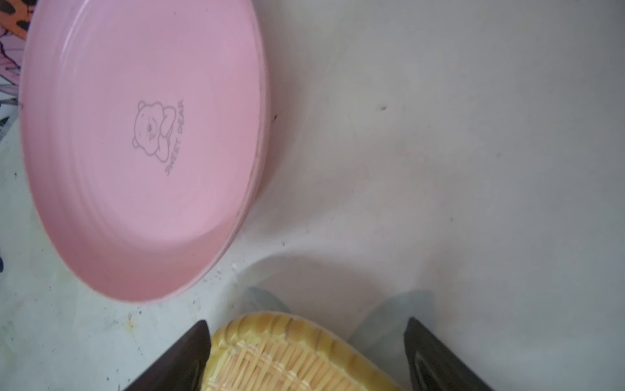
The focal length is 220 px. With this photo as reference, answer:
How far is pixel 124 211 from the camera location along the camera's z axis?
16.3cm

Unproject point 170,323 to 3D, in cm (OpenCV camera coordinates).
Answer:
(-9.8, 7.8, 15.7)

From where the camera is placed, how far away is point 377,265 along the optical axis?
10.5cm

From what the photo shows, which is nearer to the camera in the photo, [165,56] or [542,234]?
[542,234]

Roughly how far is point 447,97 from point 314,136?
0.060 m

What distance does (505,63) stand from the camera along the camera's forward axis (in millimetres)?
87

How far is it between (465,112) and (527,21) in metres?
0.036

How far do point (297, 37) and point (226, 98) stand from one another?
0.048 m

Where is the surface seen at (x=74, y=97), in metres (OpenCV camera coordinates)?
(-0.167, -0.074, 0.157)

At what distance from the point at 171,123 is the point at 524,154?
18.4 cm

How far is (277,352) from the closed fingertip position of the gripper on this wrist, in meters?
0.016

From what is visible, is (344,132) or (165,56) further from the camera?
(165,56)

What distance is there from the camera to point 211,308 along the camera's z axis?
0.471 feet

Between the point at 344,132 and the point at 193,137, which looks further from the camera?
the point at 193,137

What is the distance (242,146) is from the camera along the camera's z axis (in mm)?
119

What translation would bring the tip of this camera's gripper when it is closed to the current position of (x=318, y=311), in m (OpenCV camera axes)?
(0.008, 0.002, 0.022)

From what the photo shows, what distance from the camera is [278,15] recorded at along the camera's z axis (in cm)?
11.7

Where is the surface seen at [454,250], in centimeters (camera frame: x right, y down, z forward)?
(6.4, 1.8, 9.4)

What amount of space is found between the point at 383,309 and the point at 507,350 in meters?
0.049

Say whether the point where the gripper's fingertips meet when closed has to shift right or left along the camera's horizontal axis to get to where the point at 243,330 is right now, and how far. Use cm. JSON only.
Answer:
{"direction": "left", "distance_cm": 2.9}

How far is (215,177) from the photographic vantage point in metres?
0.130

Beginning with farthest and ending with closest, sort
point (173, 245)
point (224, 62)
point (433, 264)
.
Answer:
point (173, 245) → point (224, 62) → point (433, 264)

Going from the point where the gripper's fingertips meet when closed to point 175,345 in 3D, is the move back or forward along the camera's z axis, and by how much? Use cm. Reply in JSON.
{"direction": "back", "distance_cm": 1.8}

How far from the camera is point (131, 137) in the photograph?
15.3 centimetres

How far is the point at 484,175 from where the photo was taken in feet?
0.295

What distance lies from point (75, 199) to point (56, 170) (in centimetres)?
2.3

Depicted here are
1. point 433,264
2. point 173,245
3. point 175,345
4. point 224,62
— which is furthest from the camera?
point 173,245
